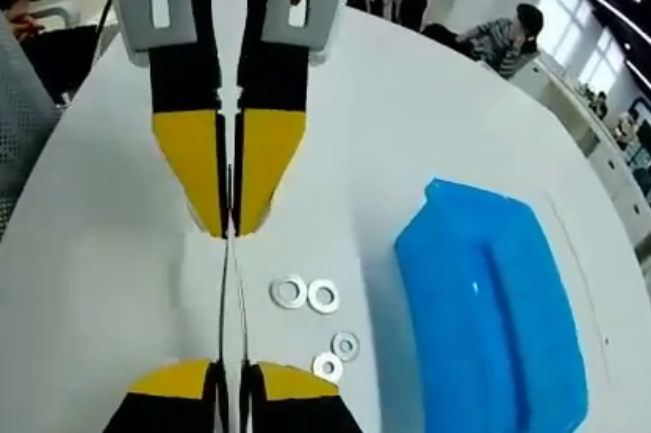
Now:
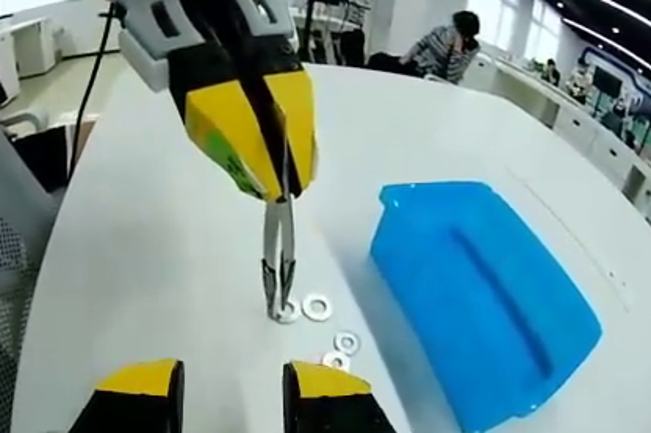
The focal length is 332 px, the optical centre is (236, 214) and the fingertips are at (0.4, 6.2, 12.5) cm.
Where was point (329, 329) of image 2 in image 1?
[330, 325]
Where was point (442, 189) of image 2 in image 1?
[486, 199]
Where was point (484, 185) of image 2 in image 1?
[528, 208]
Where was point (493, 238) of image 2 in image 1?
[521, 269]
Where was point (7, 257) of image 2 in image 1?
out of view
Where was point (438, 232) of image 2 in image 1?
[470, 245]
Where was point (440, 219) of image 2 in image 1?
[476, 231]
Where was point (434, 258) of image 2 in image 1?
[458, 273]
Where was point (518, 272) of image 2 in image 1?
[532, 315]
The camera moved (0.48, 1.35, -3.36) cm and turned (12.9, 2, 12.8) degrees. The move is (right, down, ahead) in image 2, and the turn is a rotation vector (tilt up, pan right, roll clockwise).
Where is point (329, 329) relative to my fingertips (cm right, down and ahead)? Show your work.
Match in image 1: (330, 325)
Lens distortion: small
Corrected for the turn = (330, 325) rotated by (-12.9, -2, -12.8) degrees = (359, 388)
Shift in y = 388 − 329 = 59 px
Pixels from centre = 388 − 214 = 174 px
Depth = (focal length × move down − pixels from centre × move ahead) ÷ shift = (332 × 1.35 − 174 × (-3.36)) ÷ 59 = (448.2 − (-584.64)) ÷ 59 = 1032.84 ÷ 59 = 17.5 cm
Right of the camera ≈ 5.3 cm
Down from the camera ≈ 6.5 cm
Offset = (right, down, depth) − fingertips = (5.3, 6.5, 17.5) − (0.4, 6.2, 12.5) = (4.9, 0.3, 5.0) cm
Between the fingers? no
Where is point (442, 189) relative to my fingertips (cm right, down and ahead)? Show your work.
Match in image 1: (486, 199)
Lens distortion: too large to triangulate
Depth ≈ 21.2 cm
Right of the camera ≈ 15.3 cm
Down from the camera ≈ -1.8 cm
Offset = (right, down, depth) − fingertips = (15.3, -1.8, 21.2) − (0.4, 6.2, 12.5) = (14.9, -8.0, 8.7) cm
Between the fingers? no
